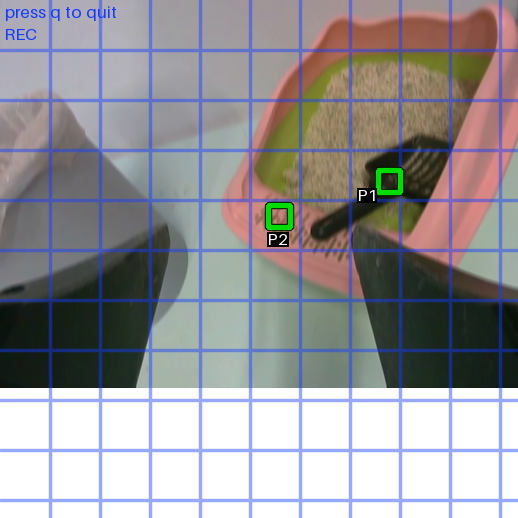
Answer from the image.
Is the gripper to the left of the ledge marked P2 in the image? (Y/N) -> Y
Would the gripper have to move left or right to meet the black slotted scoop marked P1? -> Right
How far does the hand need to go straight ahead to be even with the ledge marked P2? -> About 12.9 centimetres
